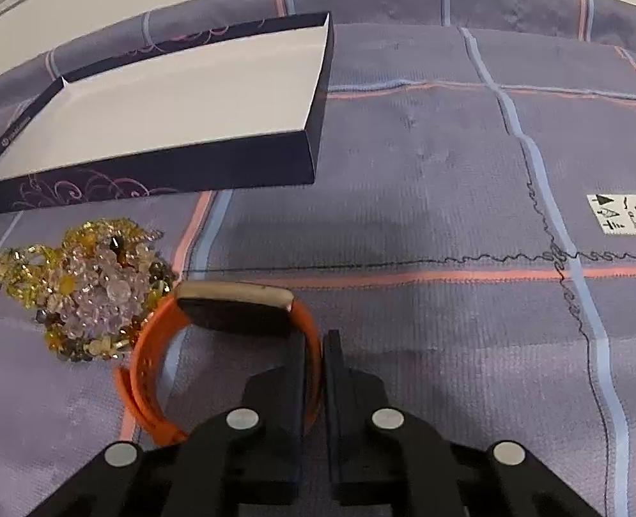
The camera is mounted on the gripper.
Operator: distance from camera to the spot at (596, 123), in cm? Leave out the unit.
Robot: 19.0
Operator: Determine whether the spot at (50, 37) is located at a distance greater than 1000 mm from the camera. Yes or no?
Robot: no
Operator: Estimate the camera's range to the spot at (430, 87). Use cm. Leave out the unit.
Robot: 23.3
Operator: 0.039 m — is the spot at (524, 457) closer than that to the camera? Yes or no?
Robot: no
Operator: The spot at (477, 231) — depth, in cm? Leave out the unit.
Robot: 15.7
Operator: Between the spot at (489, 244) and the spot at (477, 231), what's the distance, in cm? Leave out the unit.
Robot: 0.8
